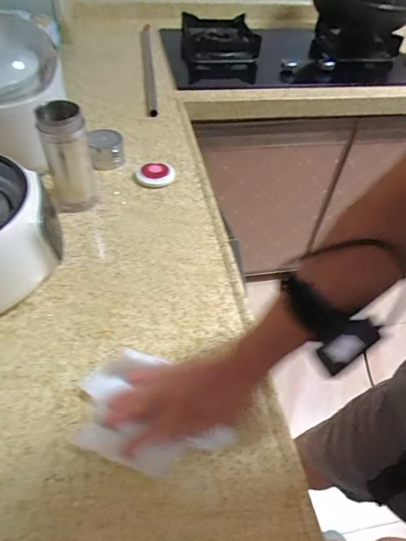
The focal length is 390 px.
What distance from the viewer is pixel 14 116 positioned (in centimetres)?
58.9

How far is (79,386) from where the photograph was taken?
17.81 inches

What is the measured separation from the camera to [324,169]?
3.818ft

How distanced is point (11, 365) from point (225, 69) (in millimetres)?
969

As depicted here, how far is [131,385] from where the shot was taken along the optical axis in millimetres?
453

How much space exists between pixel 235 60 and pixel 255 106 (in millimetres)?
219

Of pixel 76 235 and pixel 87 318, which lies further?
pixel 76 235

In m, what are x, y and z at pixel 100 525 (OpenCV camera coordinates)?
(-0.098, 0.243, 0.368)

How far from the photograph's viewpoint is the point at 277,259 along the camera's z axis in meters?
1.45

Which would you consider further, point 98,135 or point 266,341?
point 98,135

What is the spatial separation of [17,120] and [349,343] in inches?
22.49

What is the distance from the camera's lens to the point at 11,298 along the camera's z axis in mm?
494

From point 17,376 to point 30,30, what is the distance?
662mm

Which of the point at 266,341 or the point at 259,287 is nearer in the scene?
the point at 266,341

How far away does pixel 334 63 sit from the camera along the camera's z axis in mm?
1024

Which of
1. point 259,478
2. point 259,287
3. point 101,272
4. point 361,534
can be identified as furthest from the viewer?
point 259,287

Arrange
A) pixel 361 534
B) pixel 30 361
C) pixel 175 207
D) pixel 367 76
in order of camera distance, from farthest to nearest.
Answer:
pixel 367 76 → pixel 361 534 → pixel 175 207 → pixel 30 361

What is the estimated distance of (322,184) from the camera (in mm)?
1205

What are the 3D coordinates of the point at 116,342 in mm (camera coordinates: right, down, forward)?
(-111, 93, 494)

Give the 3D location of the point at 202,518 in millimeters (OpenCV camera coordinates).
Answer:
(-1, 242, 376)

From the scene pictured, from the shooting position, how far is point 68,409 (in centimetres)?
43.6

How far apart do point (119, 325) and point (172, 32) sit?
1151 mm

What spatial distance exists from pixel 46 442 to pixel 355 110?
1.03 meters
